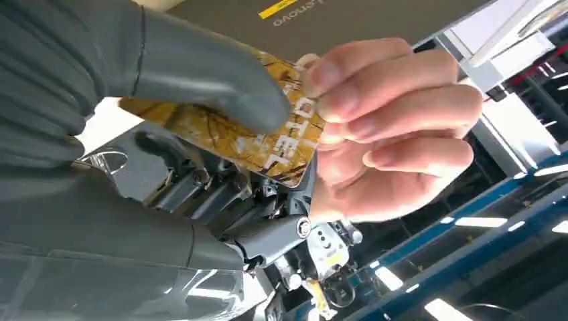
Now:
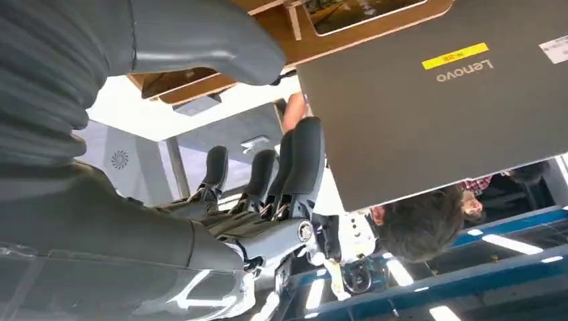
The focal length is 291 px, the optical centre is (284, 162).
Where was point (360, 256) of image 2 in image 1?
[336, 267]
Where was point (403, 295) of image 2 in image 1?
[396, 300]
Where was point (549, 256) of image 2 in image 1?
[513, 223]
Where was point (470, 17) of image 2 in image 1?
out of view
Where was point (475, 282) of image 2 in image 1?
[459, 267]
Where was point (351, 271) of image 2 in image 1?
[332, 285]
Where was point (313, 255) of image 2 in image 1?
[289, 279]
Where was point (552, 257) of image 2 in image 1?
[516, 223]
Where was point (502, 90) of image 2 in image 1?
[333, 19]
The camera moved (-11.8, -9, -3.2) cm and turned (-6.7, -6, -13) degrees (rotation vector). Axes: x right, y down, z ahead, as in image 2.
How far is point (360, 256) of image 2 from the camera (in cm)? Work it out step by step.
In image 1: (336, 267)
Lens distortion: small
With the camera's turn undone = (336, 267) rotated by (6.7, 6, 13) degrees = (344, 244)
Parallax in x = 344 − 360 = -16 px
Pixels from centre = 344 − 284 = 60 px
Depth = (focal length × move right − pixels from centre × move ahead) ÷ parallax = (291 × (-11.8) − 60 × (-3.2)) ÷ (-16) = (-3433.8 − (-192)) ÷ (-16) = -3241.8 ÷ (-16) = 202.6 cm
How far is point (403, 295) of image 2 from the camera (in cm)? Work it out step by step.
In image 1: (396, 300)
Lens distortion: small
With the camera's turn undone = (396, 300) rotated by (6.7, 6, 13) degrees = (395, 289)
Parallax in x = 395 − 403 = -8 px, too small to triangulate
Estimated depth ≈ 399.5 cm
